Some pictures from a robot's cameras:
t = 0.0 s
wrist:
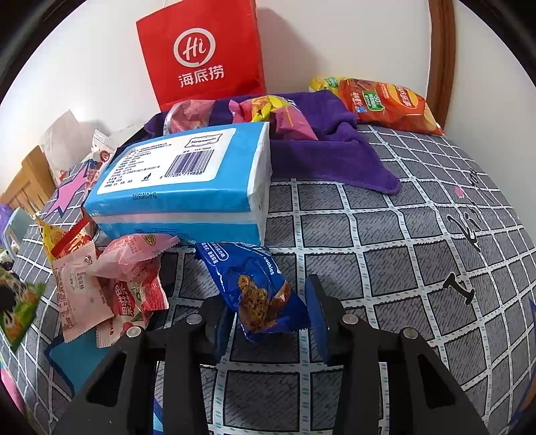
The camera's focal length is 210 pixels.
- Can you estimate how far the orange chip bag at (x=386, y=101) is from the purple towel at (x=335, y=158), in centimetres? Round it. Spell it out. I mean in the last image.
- twenty-one centimetres
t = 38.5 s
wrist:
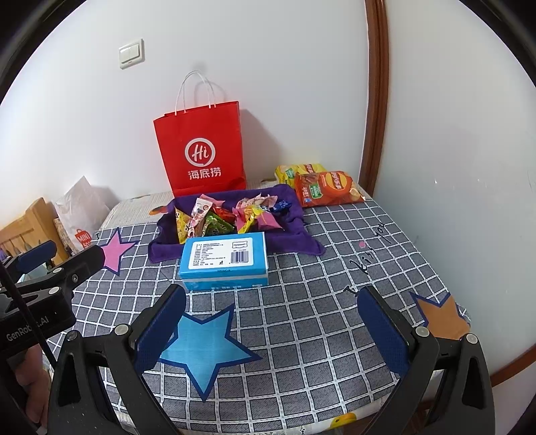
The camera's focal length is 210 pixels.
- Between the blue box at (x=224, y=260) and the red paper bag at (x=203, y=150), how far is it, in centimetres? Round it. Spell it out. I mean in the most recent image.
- thirty-two centimetres
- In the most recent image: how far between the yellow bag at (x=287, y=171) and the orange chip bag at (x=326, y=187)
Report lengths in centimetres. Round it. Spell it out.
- fourteen centimetres
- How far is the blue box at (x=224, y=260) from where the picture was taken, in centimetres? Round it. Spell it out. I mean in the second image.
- thirty-four centimetres
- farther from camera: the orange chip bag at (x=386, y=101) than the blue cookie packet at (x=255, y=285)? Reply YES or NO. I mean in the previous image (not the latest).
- YES
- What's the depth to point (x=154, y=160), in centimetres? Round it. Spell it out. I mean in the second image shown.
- fifty-nine centimetres
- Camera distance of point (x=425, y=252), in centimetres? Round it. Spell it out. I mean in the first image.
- twelve centimetres
